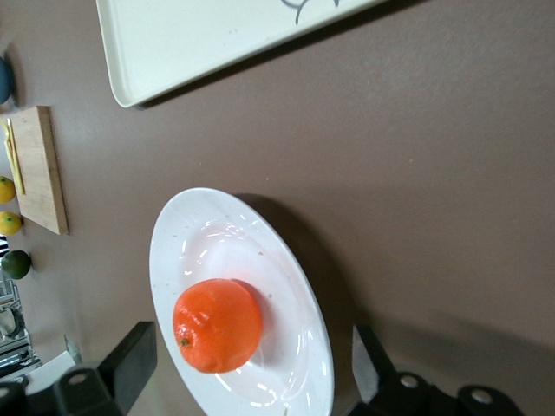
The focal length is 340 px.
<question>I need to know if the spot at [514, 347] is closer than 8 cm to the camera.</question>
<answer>no</answer>
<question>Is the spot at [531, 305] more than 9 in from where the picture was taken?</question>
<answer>no</answer>
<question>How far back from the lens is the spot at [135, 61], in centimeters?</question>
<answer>35.6</answer>
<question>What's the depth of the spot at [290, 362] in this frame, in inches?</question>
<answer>10.3</answer>
